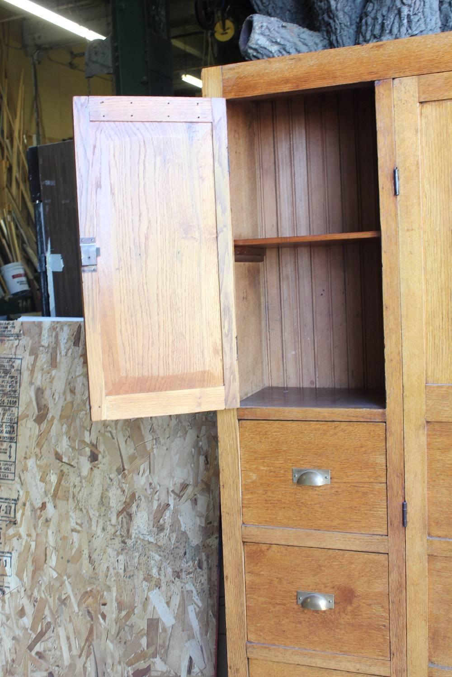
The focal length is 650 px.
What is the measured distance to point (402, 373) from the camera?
1628mm

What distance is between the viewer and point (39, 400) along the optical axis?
7.79ft

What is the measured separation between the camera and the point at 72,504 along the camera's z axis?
2342mm

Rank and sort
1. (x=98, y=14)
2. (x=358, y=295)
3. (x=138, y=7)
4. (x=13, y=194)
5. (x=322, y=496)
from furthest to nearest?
(x=98, y=14), (x=13, y=194), (x=138, y=7), (x=358, y=295), (x=322, y=496)

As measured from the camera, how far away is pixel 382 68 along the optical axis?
1555mm

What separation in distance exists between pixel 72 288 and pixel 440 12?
1.69m

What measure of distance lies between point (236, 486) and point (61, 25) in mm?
5699

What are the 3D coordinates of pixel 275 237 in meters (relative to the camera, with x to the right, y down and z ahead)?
(0.14, -0.29, 1.88)

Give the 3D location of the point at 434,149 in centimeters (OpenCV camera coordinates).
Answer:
(50, -46, 157)

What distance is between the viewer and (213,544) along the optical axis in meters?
2.26

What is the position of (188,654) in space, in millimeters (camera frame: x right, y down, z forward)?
(-127, 1077, 2230)

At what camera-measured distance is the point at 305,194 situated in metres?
2.07

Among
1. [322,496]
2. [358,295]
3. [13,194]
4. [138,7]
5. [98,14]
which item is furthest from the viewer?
[98,14]

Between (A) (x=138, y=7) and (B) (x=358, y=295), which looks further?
(A) (x=138, y=7)

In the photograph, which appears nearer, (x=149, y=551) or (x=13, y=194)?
(x=149, y=551)

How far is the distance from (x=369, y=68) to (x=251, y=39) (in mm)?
343

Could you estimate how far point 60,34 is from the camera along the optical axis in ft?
23.6

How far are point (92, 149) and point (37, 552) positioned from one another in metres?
1.52

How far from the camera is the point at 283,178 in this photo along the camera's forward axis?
81.8 inches

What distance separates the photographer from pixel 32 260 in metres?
5.31

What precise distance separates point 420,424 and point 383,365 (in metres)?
0.43

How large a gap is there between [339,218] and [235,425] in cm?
75

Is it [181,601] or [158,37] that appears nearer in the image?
[181,601]
